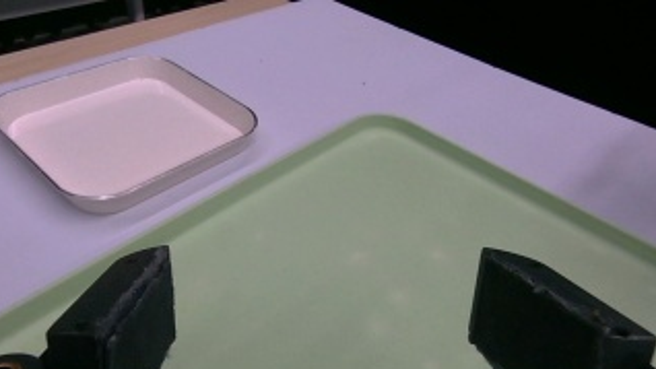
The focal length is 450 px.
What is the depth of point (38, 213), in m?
0.28
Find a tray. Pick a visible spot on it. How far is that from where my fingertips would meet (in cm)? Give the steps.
Where the fingertips would meet: pixel (322, 277), depth ≈ 11.4 cm
Tray: pixel (124, 126), depth ≈ 34.7 cm
Ahead = object depth − fingertip depth = 34.7 − 11.4 = 23.3 cm
Right of the fingertips ≈ -13.4 cm
Down from the fingertips ≈ -10.1 cm
Straight-line distance = √(ahead² + right² + down²) = √(23.3² + (-13.4)² + (-10.1)²) = 28.7 cm
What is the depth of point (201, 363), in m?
0.21
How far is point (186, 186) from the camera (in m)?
0.30
